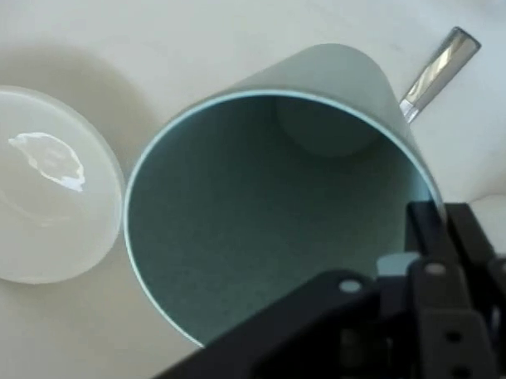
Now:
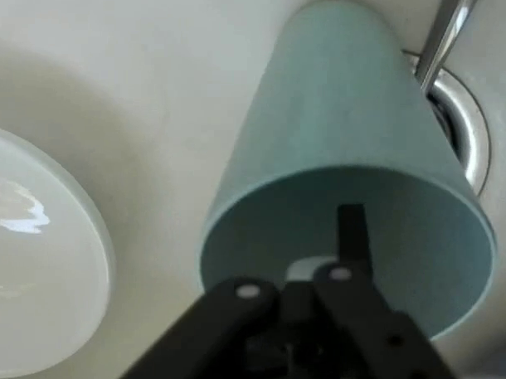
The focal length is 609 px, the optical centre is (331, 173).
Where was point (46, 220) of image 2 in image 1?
[83, 180]
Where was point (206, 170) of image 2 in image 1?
hidden
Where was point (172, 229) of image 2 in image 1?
hidden
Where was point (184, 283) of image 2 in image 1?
hidden
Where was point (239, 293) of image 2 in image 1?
on the gripper
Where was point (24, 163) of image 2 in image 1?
[85, 140]
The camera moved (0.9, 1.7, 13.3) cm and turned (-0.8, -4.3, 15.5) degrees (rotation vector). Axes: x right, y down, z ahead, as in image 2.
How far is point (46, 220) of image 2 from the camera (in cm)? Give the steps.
In image 1: (83, 180)
Lens distortion: small
Corrected for the turn = (83, 180) rotated by (0.8, 4.3, -15.5) degrees = (144, 230)
Shift in x = 144 - 46 = 98 px
Pixels from centre = 144 - 331 = -187 px
Depth = (focal length × move right - pixels from centre × move ahead) / shift = (609 × 0.9 - (-187) × 13.3) / 98 = (548.1 - (-2487.1)) / 98 = 3035.2 / 98 = 31.0 cm
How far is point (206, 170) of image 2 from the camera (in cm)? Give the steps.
In image 1: hidden, so can't triangulate
Depth ≈ 31.3 cm
